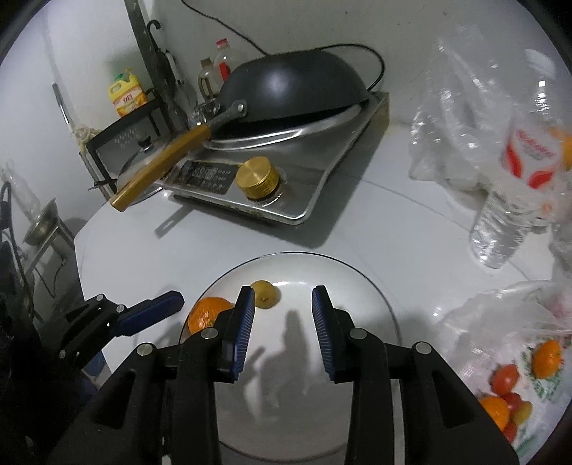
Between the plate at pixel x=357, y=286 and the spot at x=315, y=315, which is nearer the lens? The spot at x=315, y=315
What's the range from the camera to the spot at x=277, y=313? 19.1 cm
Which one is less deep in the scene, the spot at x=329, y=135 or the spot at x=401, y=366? The spot at x=401, y=366
